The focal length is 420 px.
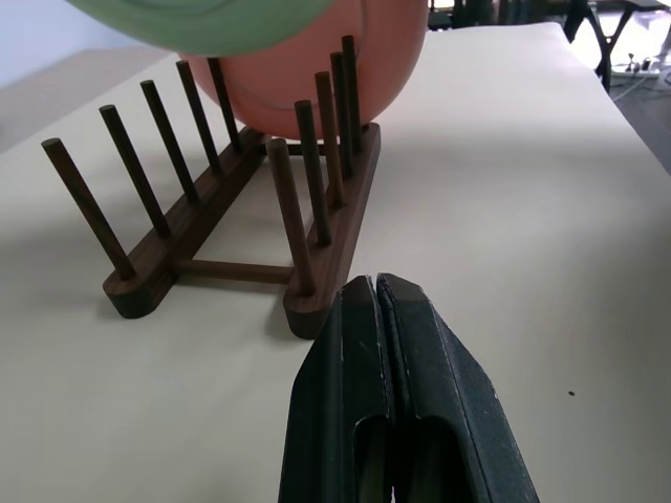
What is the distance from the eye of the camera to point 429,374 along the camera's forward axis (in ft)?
0.211

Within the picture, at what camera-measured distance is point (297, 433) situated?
0.061 metres

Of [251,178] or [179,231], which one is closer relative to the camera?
[179,231]

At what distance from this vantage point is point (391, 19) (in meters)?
0.263

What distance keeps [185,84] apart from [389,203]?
0.156 m

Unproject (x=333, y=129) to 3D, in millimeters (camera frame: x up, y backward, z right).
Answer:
(69, -230, -1)

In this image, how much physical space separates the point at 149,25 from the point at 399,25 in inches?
5.95

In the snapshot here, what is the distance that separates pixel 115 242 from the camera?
21.5 cm

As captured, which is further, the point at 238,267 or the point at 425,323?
the point at 238,267

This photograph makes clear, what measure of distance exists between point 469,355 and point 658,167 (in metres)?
0.309

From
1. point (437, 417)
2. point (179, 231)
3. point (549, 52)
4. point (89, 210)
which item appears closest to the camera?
point (437, 417)

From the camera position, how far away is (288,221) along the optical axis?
0.177 metres

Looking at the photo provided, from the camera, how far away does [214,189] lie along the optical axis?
0.963 feet

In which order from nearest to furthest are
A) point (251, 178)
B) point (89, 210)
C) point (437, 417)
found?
point (437, 417) < point (89, 210) < point (251, 178)

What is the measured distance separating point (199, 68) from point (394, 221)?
0.627 ft

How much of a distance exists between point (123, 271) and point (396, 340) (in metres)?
0.198

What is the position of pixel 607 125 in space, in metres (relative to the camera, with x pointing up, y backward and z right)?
(0.108, -0.344, 0.230)

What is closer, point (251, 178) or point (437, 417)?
point (437, 417)

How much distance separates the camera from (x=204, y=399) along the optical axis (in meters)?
0.181

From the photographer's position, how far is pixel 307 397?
0.065 meters

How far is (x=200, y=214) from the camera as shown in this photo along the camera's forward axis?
0.902ft

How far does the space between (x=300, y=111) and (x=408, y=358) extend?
0.148 meters

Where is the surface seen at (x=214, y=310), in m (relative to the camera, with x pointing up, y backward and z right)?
(-0.031, -0.224, -0.065)
